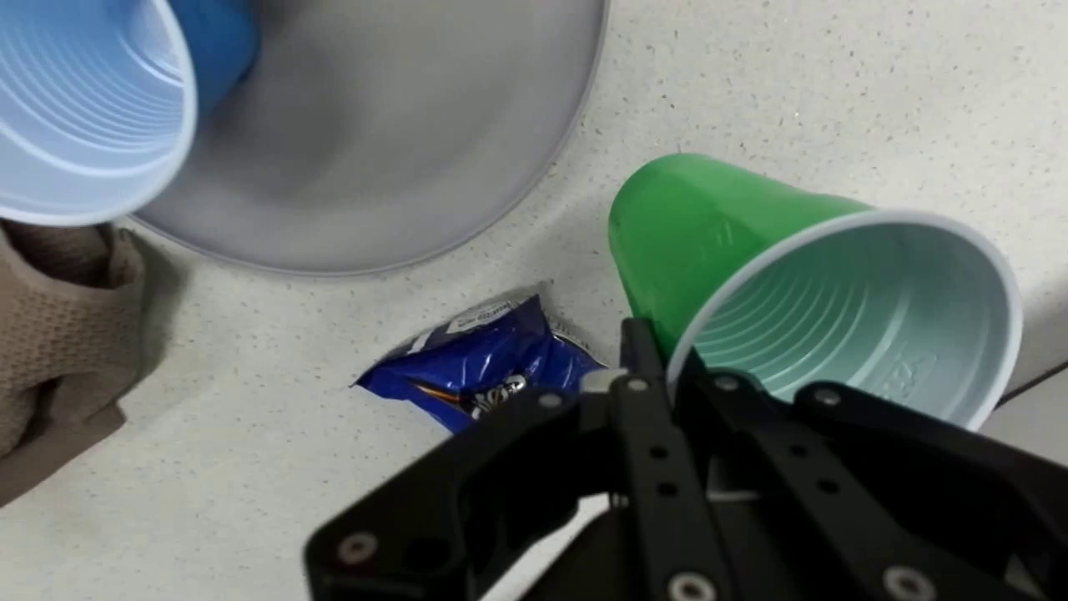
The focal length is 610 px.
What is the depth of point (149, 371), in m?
0.35
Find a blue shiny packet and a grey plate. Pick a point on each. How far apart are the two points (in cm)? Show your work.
Blue shiny packet: at (493, 367), depth ≈ 31.9 cm
Grey plate: at (375, 166), depth ≈ 30.1 cm
Difference in the image plane ≈ 11.6 cm
Depth difference = 31.9 - 30.1 = 1.8 cm
Straight-line distance = √(difference in the image plane² + depth difference²) = √(11.6² + 1.8²) = 11.7 cm
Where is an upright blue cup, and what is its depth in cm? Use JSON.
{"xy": [91, 109], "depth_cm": 21.4}
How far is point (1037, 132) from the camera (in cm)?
33.8
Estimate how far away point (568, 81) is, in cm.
29.0
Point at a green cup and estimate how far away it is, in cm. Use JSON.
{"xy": [709, 226], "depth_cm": 15.8}
